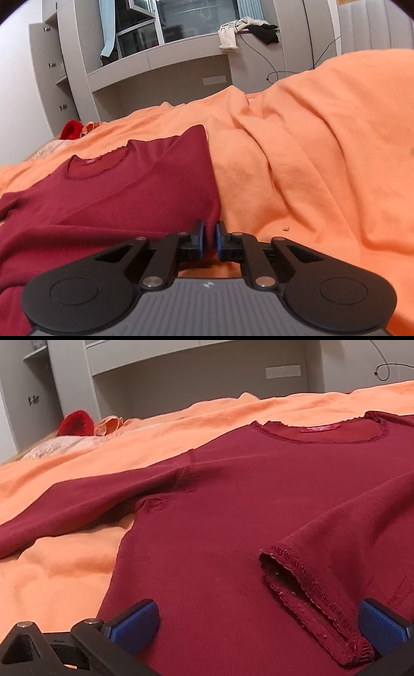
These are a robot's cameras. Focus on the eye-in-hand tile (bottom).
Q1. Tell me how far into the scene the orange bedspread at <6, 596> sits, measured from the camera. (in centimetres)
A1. 18.0 cm.

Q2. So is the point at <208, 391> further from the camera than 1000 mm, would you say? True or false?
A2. True.

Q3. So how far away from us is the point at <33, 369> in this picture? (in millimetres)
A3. 1762 mm.

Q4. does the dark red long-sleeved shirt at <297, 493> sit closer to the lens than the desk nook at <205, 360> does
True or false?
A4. True.

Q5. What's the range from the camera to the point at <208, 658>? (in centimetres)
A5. 12.5 cm.

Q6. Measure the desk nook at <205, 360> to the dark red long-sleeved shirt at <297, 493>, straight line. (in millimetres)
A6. 2038 mm.

